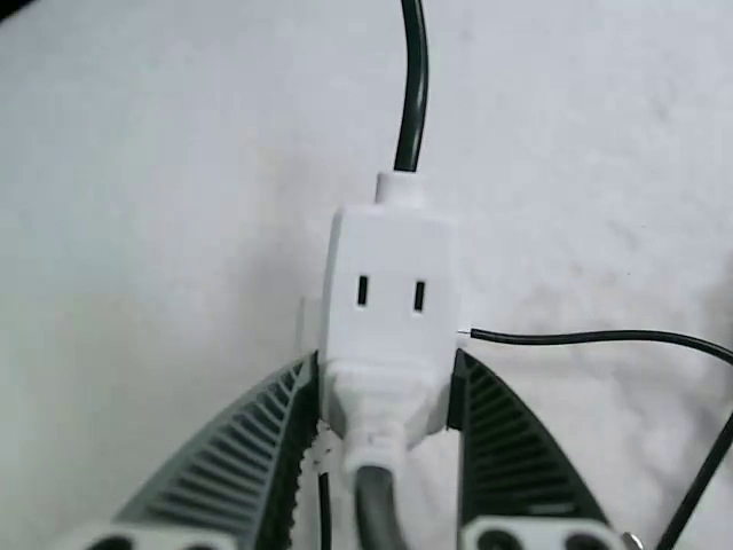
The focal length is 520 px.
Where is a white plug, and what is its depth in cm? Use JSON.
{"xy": [391, 289], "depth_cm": 10.7}
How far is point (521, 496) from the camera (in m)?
0.08
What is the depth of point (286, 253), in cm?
17.4
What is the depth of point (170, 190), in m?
0.18
